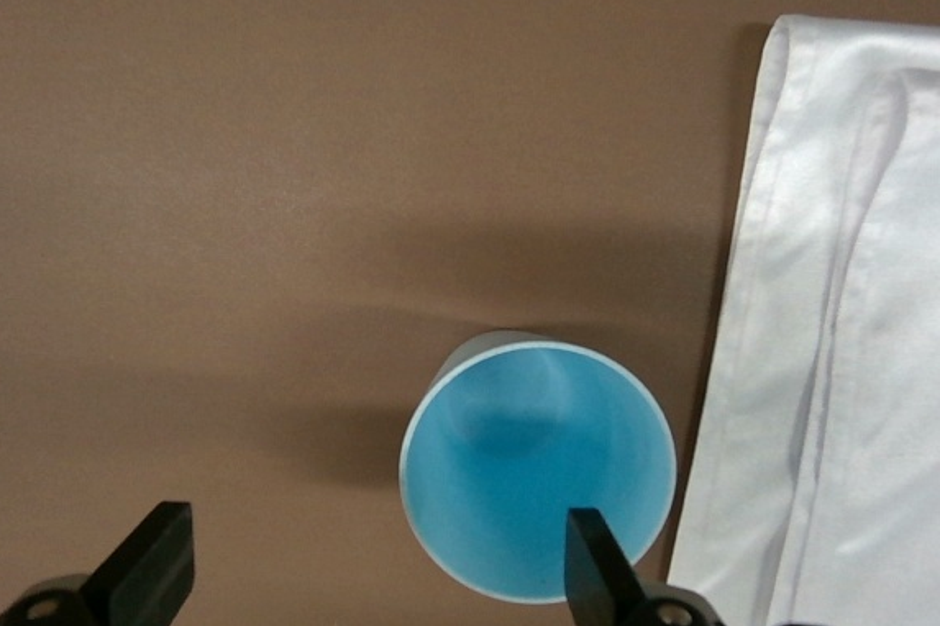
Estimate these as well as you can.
Looking at this photo directly, which side of the picture is the cloth at (x=811, y=518) on, left or right?
right
From the camera's perspective, if the gripper moves sideways to knock the blue cup aside, is the gripper side closest to the blue cup its left or right?
right
If a wipe transition reveals the image starting from the left edge, is the gripper revealed before or after the blue cup?
before
